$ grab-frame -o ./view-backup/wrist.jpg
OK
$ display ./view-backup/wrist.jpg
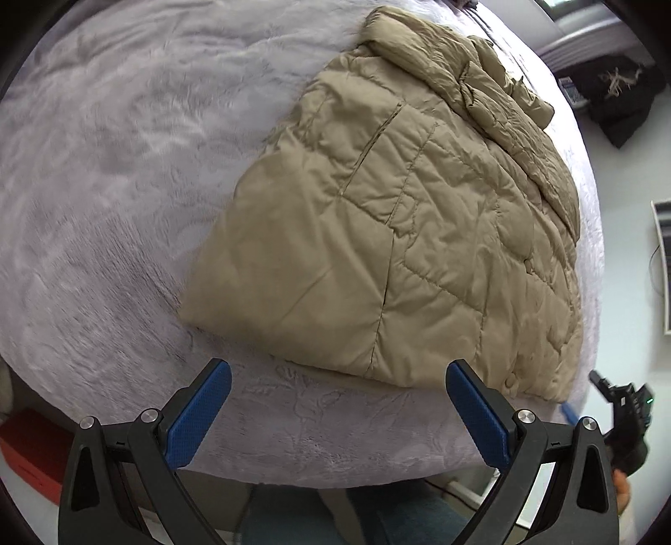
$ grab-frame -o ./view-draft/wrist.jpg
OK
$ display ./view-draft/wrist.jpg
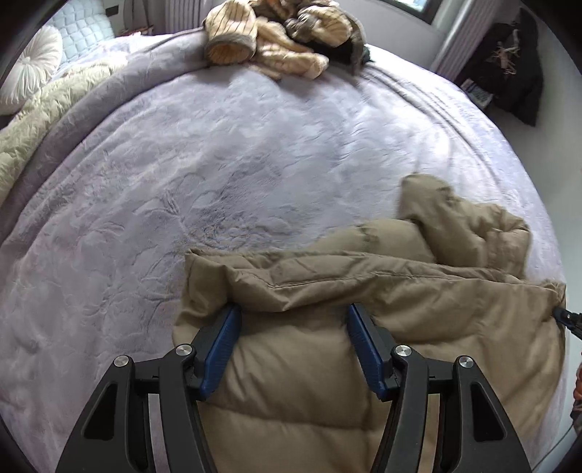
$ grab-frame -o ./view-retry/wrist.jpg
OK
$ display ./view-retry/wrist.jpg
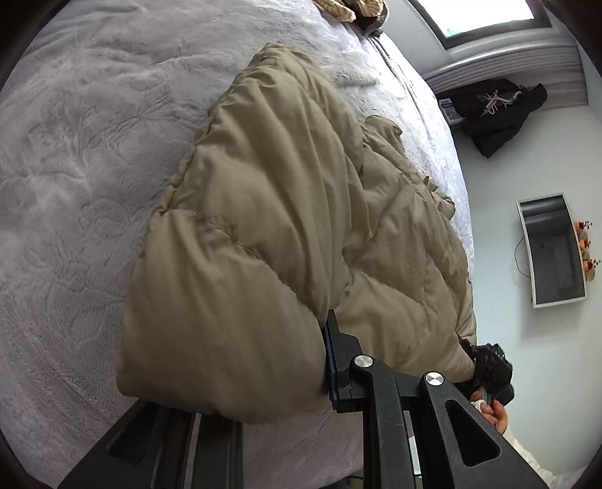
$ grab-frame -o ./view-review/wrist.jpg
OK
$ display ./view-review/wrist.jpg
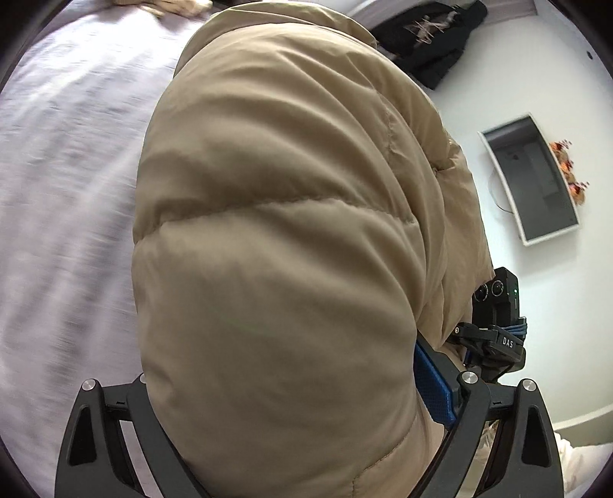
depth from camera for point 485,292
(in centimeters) approx. 27.8 centimetres
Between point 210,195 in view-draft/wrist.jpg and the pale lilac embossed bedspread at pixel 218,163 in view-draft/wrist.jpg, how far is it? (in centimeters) approx. 5.0 centimetres
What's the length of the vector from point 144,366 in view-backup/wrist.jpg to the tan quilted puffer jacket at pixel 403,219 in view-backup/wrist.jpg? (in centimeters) approx. 20.3 centimetres
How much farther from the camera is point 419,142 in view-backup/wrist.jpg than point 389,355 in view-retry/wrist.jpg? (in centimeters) 4.2 centimetres
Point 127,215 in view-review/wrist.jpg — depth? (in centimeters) approx. 14.8 centimetres
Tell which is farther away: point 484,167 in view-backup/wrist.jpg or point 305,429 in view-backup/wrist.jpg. point 484,167 in view-backup/wrist.jpg
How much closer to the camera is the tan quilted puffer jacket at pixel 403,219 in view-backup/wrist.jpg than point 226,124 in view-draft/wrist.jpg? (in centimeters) 10.8 centimetres
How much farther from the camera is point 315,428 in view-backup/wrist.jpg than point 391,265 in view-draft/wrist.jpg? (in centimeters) 3.4 centimetres
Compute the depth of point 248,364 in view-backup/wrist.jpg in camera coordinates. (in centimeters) approx. 16.6 centimetres
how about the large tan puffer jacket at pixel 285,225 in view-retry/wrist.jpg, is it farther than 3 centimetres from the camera yes
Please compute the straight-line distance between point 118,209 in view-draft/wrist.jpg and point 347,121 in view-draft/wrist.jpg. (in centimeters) approx. 35.1 centimetres
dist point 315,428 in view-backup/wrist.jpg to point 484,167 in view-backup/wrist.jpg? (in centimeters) approx. 28.2 centimetres
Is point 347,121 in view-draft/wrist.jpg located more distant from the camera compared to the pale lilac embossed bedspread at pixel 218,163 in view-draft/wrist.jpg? yes
